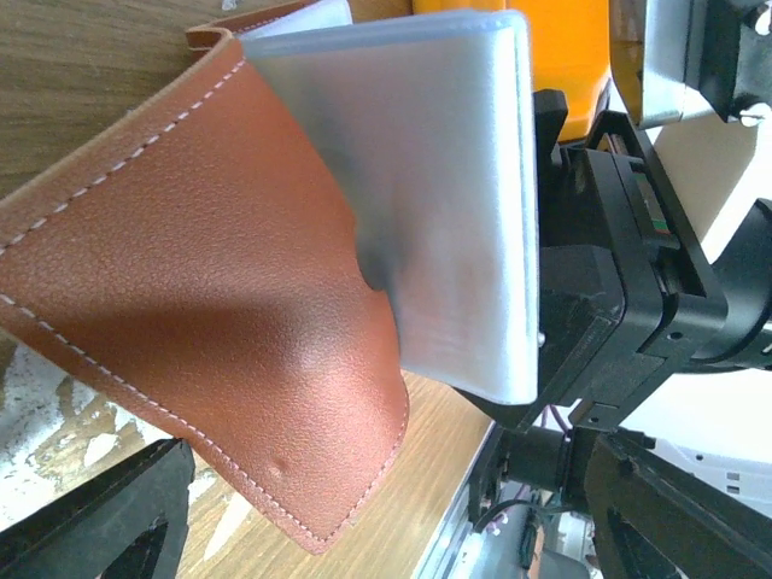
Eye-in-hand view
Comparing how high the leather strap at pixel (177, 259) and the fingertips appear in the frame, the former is higher.
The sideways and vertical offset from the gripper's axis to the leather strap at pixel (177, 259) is 3.8 cm to the left and 4.1 cm up.
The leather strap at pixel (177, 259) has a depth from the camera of 8.5 cm.
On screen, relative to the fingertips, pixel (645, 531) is lower.
